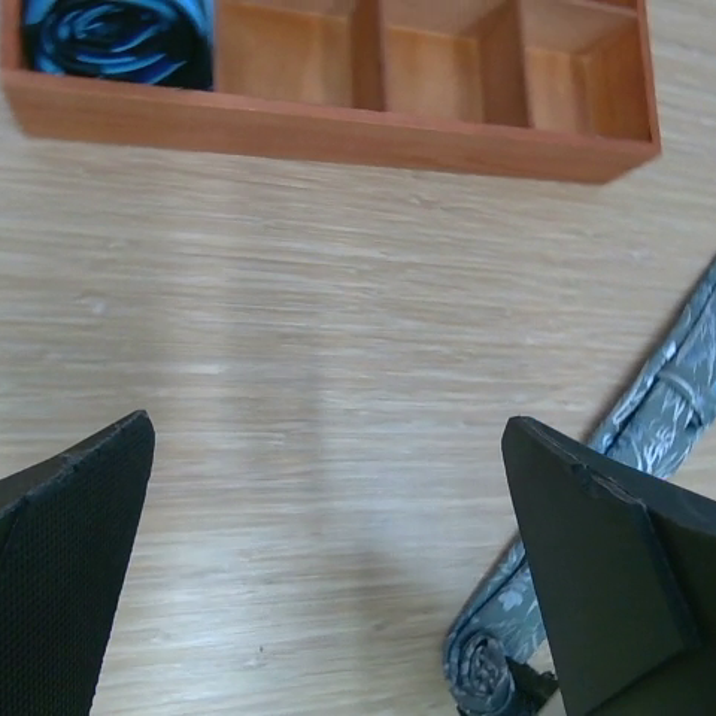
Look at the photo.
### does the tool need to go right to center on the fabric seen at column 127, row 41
No

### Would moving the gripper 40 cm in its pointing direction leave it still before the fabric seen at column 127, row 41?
No

